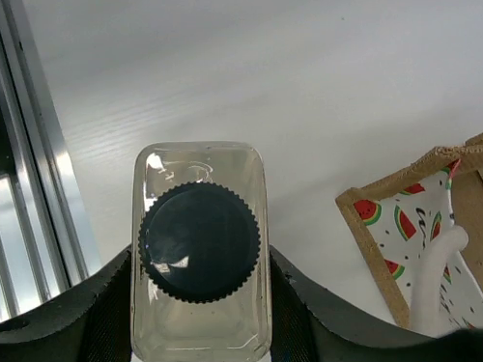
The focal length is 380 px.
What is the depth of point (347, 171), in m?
0.350
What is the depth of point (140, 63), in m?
0.375
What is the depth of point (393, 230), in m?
0.305
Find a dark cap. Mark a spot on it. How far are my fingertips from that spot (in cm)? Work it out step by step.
Where the fingertips would meet: pixel (202, 253), depth ~ 14.9 cm
Dark cap: pixel (201, 242), depth ~ 10.2 cm
Forward = object depth - fingertip depth = 10.2 - 14.9 = -4.7 cm
Right of the fingertips ~ 0.1 cm
Down from the fingertips ~ -0.9 cm
Distance = sqrt(forward**2 + right**2 + down**2) = sqrt((-4.7)**2 + 0.1**2 + (-0.9)**2) = 4.8 cm
